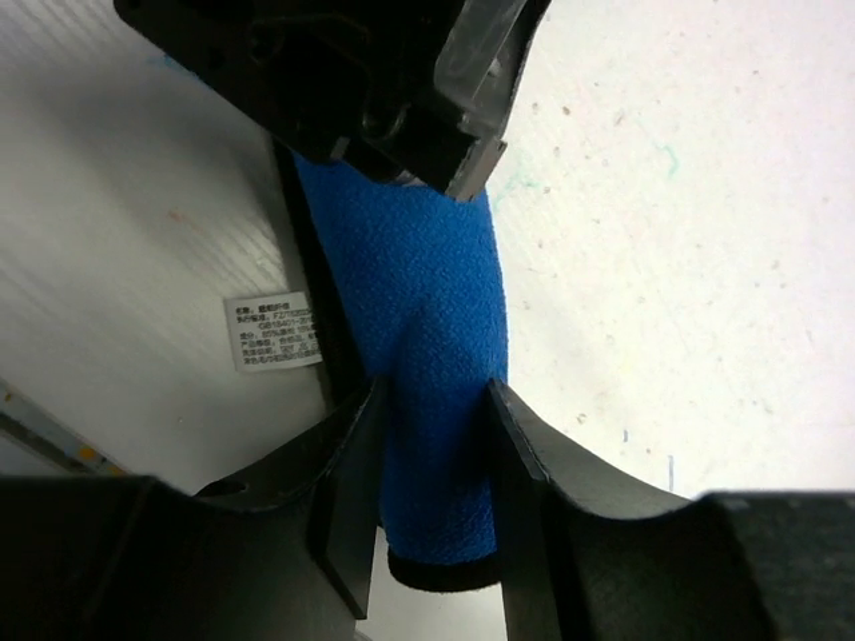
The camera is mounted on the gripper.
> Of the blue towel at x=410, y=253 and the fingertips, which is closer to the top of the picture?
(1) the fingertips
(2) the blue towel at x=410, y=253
(2) the blue towel at x=410, y=253
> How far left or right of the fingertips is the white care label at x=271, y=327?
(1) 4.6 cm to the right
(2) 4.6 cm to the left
(2) 4.6 cm to the left
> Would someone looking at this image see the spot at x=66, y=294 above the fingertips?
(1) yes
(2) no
(1) yes
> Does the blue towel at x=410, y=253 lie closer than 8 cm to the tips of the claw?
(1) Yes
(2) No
(1) Yes
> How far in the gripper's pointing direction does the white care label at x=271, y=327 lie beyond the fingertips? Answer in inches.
0.6 in
